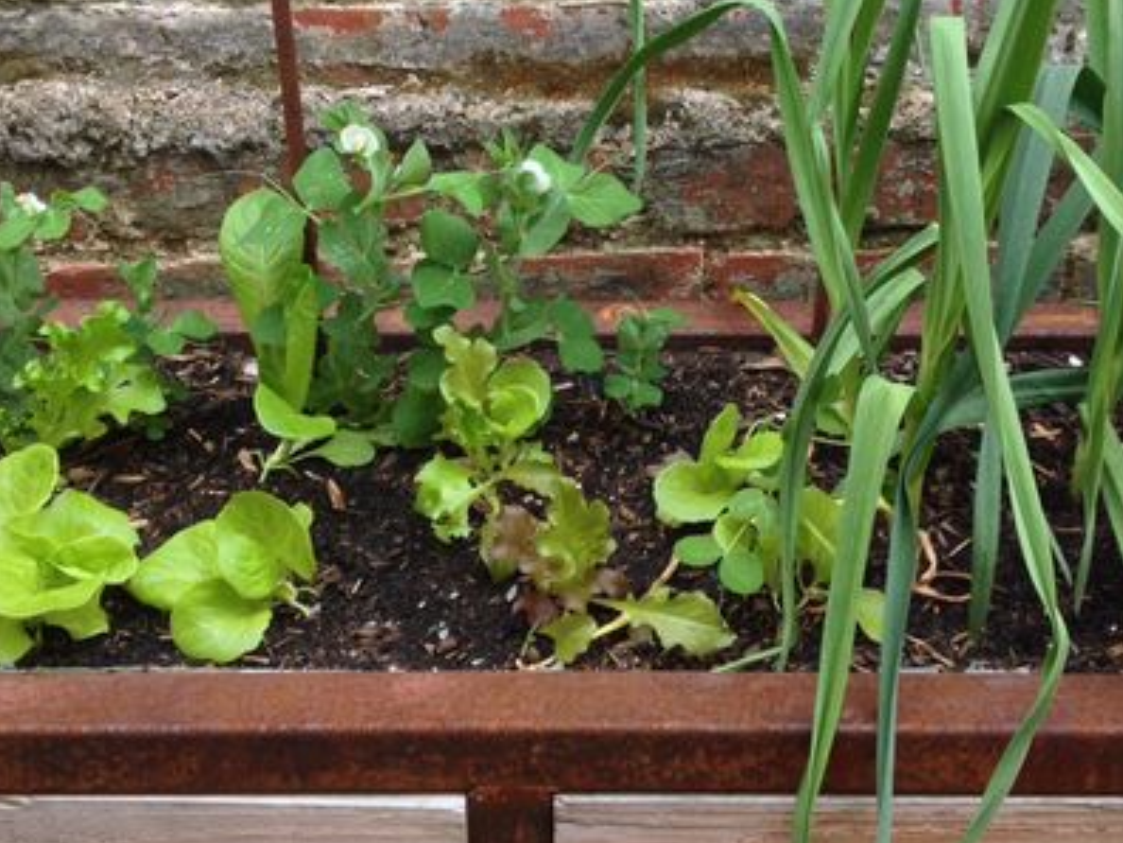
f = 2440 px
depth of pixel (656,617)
About 1.362 meters.
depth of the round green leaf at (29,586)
About 1.360 meters.
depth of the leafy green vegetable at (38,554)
About 1.380 meters.
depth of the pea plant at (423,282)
About 1.466 meters.
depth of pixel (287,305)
About 1.504 meters.
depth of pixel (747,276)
About 1.996 meters.
